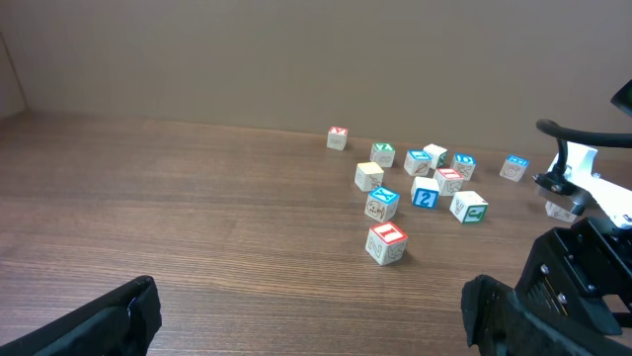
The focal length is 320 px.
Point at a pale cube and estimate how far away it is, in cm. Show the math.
Position in the image: (387, 238)
Opposite edges: (371, 227), (401, 257)
Apparent size = √((401 - 371)² + (257 - 227)²) = 42 px
Real size ≈ 4.6 cm
Distance = focal length · real size / apparent size = 320 · 4.6 / 42 = 35.0 cm
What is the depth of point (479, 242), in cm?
38.7
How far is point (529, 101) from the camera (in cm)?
58.7
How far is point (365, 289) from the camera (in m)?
0.309
